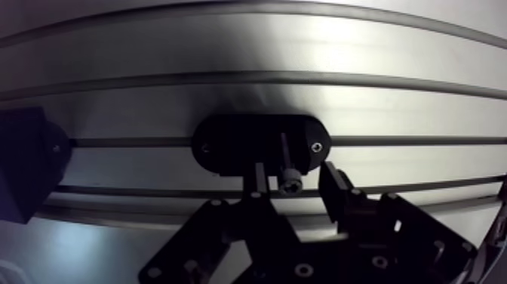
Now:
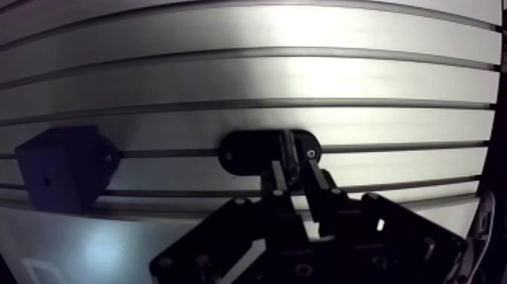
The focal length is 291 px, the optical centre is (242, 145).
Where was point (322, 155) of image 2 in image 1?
[331, 148]
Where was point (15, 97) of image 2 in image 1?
out of view
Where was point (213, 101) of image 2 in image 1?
[187, 74]
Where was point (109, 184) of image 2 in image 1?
[61, 179]
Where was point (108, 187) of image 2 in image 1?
[61, 183]
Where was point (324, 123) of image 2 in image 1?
[334, 107]
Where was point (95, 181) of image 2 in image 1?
[42, 178]
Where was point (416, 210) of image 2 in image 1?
[435, 214]
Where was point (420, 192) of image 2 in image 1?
[440, 195]
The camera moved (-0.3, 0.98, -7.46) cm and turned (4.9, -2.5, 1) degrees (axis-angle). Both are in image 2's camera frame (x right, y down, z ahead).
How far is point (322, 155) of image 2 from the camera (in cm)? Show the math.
Match in image 1: (331, 148)
Lens distortion: small
With the camera's turn undone = (331, 148) rotated by (-4.9, 2.5, -1) degrees = (346, 172)
Shift in x = 346 - 322 = 24 px
Pixels from centre = 346 - 242 = 104 px
Depth = (focal length * move right - pixels from centre * move ahead) / shift = (291 * (-0.3) - 104 * (-7.46)) / 24 = (-87.3 - (-775.84)) / 24 = 688.54 / 24 = 28.7 cm
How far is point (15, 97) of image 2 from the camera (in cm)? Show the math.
Match in image 1: out of view, so can't triangulate
Estimated depth ≈ 28.4 cm
